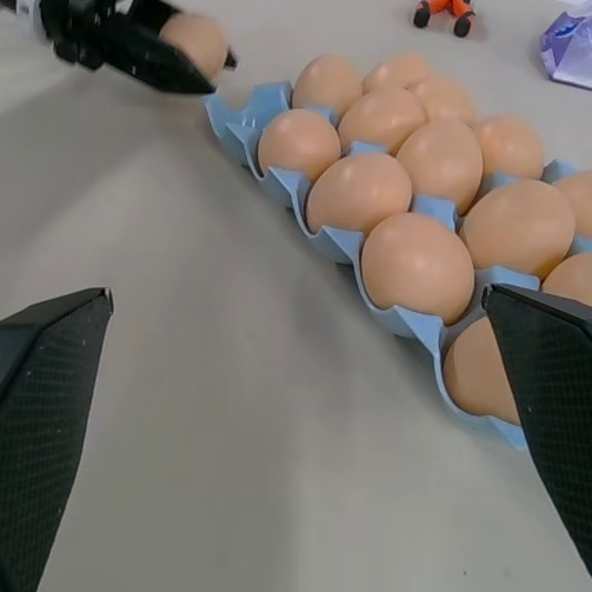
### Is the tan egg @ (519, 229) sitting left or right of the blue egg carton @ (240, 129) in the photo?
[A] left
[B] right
[B] right

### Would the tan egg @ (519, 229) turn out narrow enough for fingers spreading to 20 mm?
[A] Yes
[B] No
[B] No

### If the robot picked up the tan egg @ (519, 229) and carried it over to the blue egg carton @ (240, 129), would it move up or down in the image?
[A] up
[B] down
[A] up

